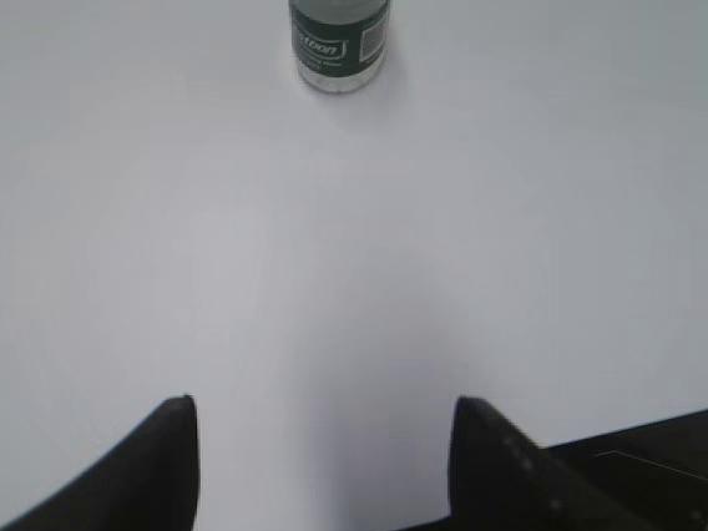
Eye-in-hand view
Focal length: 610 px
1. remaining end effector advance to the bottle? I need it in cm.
25.3cm
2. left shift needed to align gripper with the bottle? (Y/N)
N
